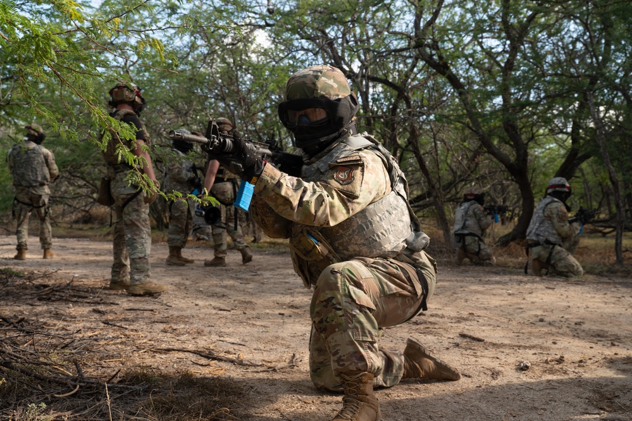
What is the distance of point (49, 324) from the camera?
4.01 m

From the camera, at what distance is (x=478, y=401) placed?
282cm

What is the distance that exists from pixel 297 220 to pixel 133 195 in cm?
316

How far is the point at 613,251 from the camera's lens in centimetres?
1034

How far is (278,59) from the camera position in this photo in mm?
9766

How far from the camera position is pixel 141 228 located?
5.13 meters

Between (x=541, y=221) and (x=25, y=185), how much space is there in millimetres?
7977

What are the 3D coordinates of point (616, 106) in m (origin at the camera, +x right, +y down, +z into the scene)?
(4.85, -1.68, 8.38)

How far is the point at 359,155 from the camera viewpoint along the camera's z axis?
2639 millimetres

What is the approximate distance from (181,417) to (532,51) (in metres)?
8.31

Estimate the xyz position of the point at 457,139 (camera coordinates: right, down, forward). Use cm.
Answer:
(292, -146, 1073)

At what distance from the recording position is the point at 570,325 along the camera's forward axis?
15.1 ft

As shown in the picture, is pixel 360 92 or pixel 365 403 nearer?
pixel 365 403

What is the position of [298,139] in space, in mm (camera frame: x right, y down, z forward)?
(-98, -405, 2967)

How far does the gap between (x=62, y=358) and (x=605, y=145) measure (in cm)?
809

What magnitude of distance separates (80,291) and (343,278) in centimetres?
381

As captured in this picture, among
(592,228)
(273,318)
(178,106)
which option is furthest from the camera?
(592,228)

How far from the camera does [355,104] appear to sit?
3.00 meters

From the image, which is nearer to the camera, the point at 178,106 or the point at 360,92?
the point at 360,92

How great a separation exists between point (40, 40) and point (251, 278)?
16.7ft

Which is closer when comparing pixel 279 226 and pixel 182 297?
pixel 279 226

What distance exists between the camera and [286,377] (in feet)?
10.4

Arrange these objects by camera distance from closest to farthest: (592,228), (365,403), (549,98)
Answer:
1. (365,403)
2. (549,98)
3. (592,228)
